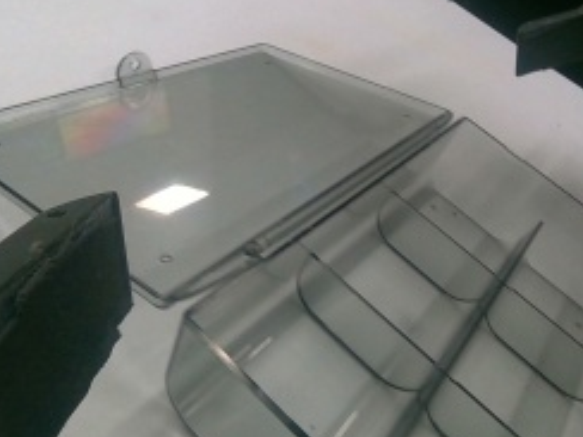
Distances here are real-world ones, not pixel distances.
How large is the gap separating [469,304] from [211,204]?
0.121 metres

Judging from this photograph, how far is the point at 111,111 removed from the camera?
0.787 ft

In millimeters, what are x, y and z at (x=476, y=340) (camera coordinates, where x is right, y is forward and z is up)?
(78, 214, -51)

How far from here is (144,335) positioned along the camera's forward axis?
0.565 ft

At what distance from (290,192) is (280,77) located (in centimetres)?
9.9

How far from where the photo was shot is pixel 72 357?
0.075 m

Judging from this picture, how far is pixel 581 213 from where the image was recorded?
0.232 metres

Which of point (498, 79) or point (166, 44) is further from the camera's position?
point (498, 79)

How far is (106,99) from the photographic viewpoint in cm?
24.5

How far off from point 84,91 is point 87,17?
2.59 inches

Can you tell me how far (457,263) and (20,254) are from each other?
207 mm

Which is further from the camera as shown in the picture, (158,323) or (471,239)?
(471,239)

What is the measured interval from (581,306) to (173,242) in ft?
0.654

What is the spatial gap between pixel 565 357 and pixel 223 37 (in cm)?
25.5

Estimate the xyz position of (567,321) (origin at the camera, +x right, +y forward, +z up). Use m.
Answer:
(0.132, 0.240, -0.049)

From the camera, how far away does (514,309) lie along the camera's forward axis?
23.3 cm

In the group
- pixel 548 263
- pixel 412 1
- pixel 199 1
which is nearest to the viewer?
pixel 548 263

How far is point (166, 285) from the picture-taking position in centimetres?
13.8

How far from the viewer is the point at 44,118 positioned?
0.224 m

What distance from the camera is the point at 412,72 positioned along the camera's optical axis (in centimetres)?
36.9

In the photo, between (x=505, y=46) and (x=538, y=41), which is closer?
(x=538, y=41)

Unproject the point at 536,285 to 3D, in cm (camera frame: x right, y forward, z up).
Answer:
(12.2, 25.0, -3.3)

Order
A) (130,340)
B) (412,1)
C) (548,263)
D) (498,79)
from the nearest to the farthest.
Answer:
(130,340), (548,263), (498,79), (412,1)
